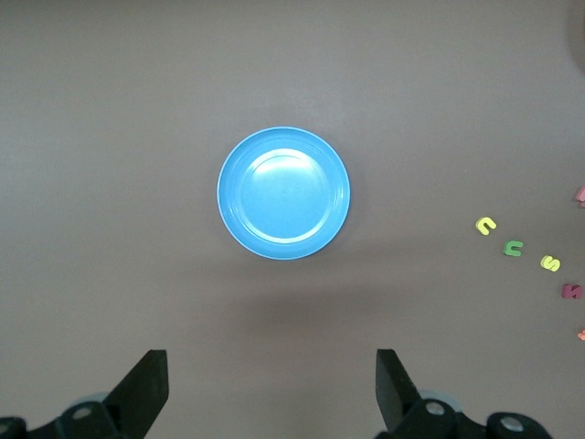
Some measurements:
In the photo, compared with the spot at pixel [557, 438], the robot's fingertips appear higher.
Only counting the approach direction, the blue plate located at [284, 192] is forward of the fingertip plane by 38.6 cm.
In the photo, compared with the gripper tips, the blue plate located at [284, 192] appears higher.
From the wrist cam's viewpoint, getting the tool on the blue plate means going up.
